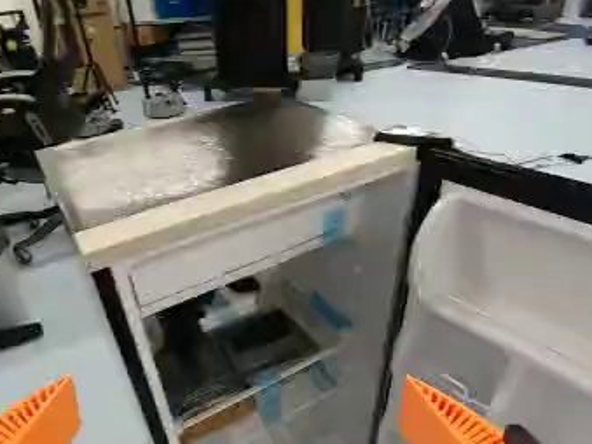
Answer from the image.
Prompt: Which of the two, the spot at pixel (505, 151) or the spot at pixel (458, 313), is further from the camera?
Response: the spot at pixel (505, 151)

Prompt: What is the depth value of the spot at pixel (329, 408)? A rough figure will do. Write numbers in words.
Response: eighty-nine centimetres

Prompt: What depth would a depth sensor at the camera report for the spot at pixel (102, 404)? A rough figure will do. Write numbers in words.
Response: one hundred ten centimetres

Prompt: What is the distance between the camera and the spot at pixel (346, 289)? A rough figure will do. Write numbers in words.
Response: seventy-six centimetres

